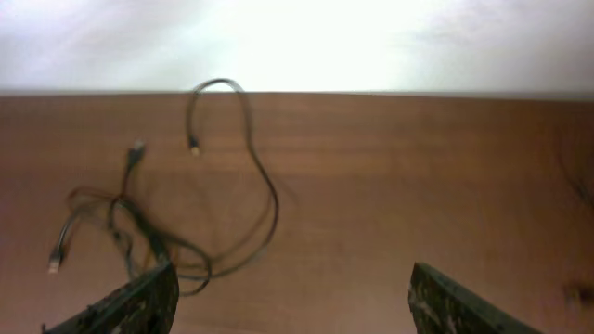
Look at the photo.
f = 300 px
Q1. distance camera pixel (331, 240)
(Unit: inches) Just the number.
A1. 17.8

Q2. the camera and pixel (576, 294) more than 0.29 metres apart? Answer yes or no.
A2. Yes.

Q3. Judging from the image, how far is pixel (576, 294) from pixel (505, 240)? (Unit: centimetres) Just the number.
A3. 10.6

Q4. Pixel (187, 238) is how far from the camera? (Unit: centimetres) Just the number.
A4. 46.5

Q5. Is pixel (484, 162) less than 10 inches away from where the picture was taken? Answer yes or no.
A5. No.

